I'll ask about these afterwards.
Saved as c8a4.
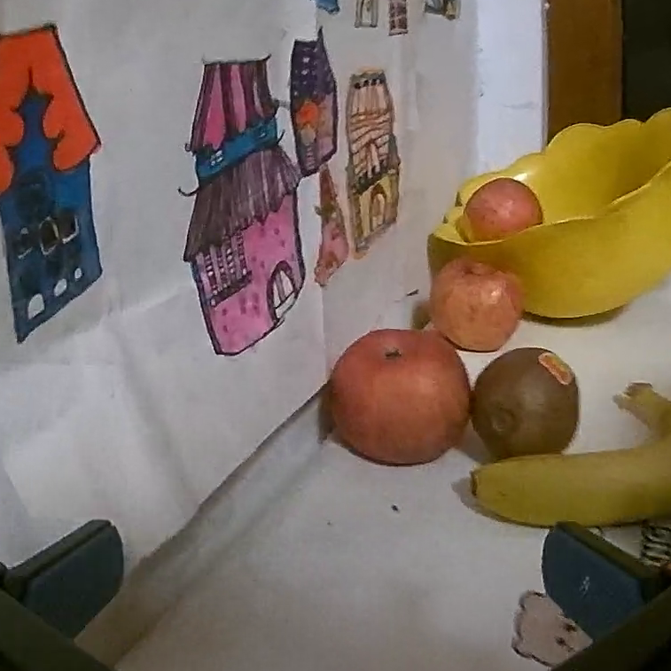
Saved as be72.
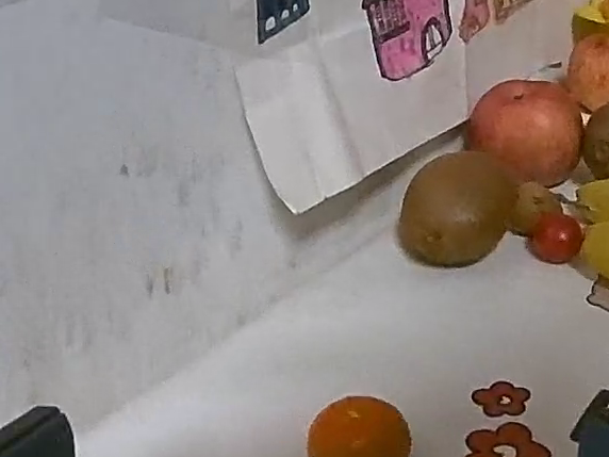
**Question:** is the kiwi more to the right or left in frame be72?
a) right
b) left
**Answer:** a) right

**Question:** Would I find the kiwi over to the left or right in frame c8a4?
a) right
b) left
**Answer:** a) right

